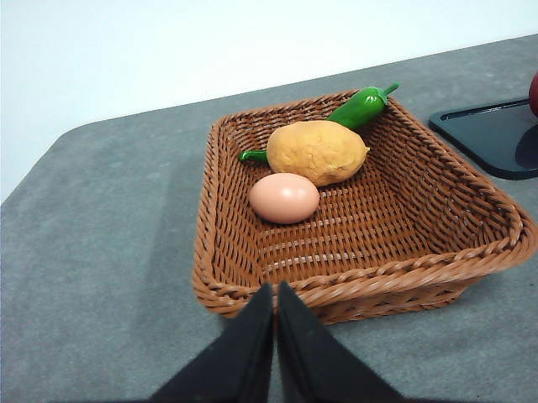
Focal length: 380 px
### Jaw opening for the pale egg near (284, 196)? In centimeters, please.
Approximately 5.9 cm.

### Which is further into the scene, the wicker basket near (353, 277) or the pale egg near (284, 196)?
The pale egg is deeper.

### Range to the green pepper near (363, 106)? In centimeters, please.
38.6 cm, roughly.

